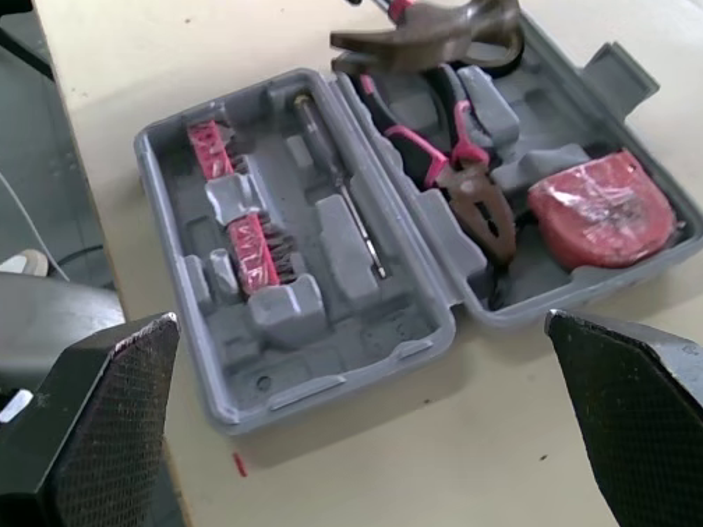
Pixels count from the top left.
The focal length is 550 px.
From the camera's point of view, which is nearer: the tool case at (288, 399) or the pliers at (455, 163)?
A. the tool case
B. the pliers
A
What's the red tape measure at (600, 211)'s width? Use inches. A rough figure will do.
2 in
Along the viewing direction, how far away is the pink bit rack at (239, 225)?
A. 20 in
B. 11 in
B
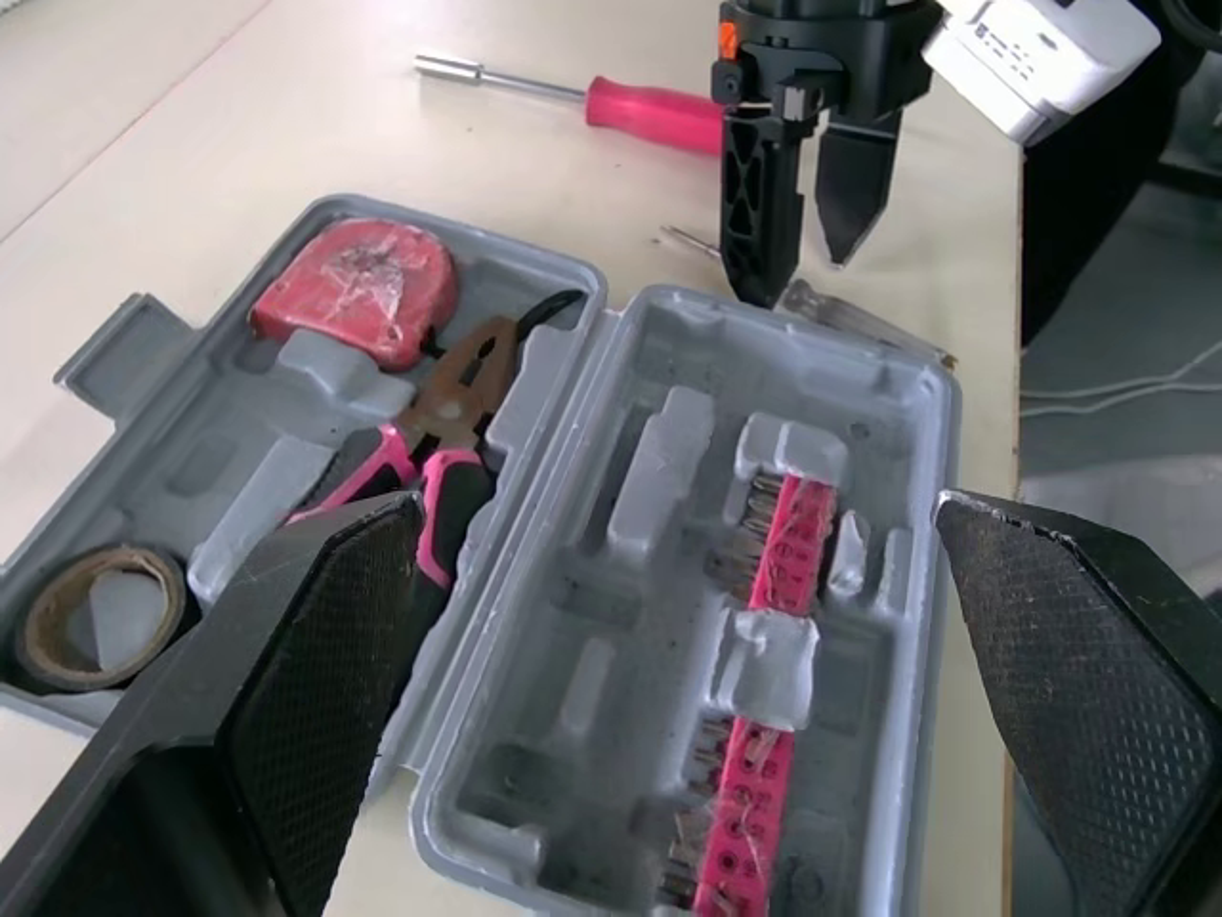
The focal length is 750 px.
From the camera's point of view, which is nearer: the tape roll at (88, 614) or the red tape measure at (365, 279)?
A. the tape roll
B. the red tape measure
A
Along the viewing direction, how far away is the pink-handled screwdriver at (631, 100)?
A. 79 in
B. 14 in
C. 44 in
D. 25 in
B
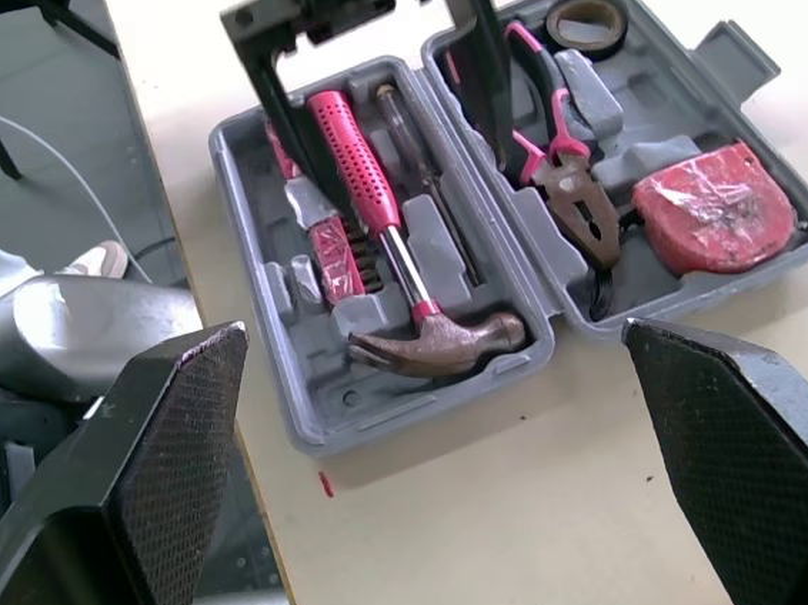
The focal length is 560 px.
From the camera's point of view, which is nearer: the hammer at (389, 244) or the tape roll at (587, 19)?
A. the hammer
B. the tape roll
A
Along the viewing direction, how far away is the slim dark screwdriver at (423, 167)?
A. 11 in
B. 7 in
A
